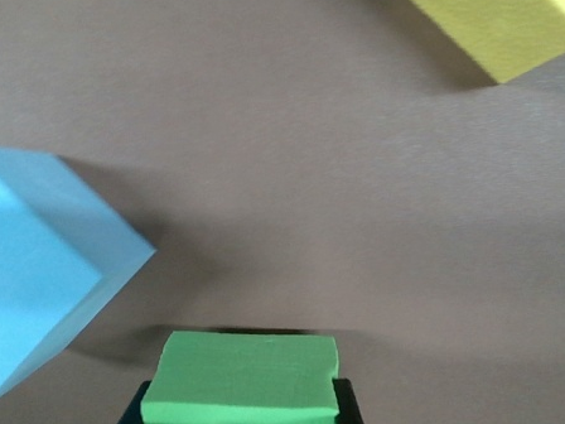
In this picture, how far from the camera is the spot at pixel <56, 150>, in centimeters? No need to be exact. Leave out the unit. 20
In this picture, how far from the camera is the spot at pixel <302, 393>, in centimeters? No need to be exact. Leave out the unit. 14
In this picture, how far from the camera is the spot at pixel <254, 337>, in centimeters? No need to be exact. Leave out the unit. 18
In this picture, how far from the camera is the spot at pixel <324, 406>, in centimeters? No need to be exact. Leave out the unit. 13
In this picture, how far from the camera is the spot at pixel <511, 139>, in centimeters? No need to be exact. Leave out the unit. 20
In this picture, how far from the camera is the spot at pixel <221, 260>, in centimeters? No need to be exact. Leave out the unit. 20
